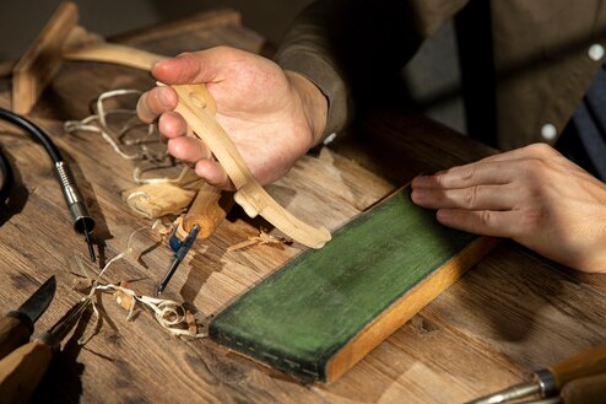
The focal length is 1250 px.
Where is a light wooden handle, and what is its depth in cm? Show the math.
Pixel: (214, 139)
Edge pixels: (98, 43), (319, 247)
Span in pixels = sqrt((319 - 98)^2 + (247 - 43)^2) = 301 px
True span: about 22.4 cm
Distance = focal length * true span / span in pixels = 1250 * 22.4 / 301 = 93.0 cm
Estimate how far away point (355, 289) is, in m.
0.88
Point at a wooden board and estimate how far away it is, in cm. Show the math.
Pixel: (347, 291)
Edge pixels: (239, 350), (492, 240)
Span in pixels = sqrt((492 - 239)^2 + (350 - 240)^2) = 276 px
True span: about 19.2 cm
Distance = focal length * true span / span in pixels = 1250 * 19.2 / 276 = 87.0 cm
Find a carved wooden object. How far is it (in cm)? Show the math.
Pixel: (42, 58)
Edge pixels: (15, 111), (71, 3)
Span in pixels = sqrt((71 - 15)^2 + (111 - 3)^2) = 122 px
True span: about 11.4 cm
Distance = focal length * true span / span in pixels = 1250 * 11.4 / 122 = 116.8 cm
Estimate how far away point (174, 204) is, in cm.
97.8
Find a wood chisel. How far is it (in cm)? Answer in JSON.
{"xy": [594, 397], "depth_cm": 79.5}
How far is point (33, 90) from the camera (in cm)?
114.1
